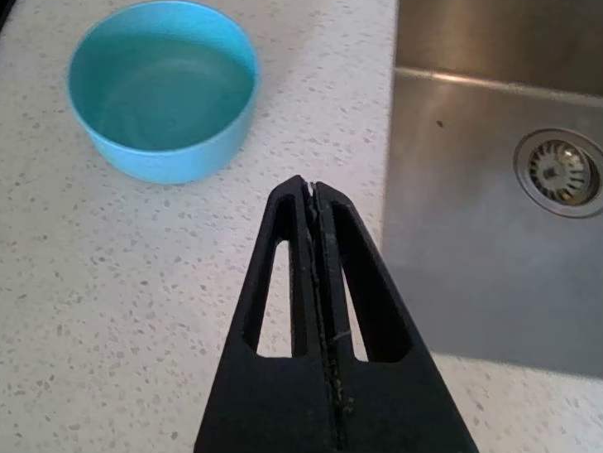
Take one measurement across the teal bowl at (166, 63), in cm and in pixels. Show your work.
Actual span ≈ 12.0 cm
Endpoints: (141, 179), (180, 0)
Span in pixels = sqrt((180 - 141)^2 + (179 - 0)^2) = 183 px
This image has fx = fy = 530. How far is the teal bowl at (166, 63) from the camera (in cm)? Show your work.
Depth = focal length * actual span / span in pixels = 530 * 12.0 / 183 = 34.8 cm
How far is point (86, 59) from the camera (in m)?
0.341
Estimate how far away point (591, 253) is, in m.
0.491
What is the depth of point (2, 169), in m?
0.363
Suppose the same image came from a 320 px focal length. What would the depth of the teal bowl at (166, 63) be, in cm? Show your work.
Depth = focal length * actual span / span in pixels = 320 * 12.0 / 183 = 21.0 cm
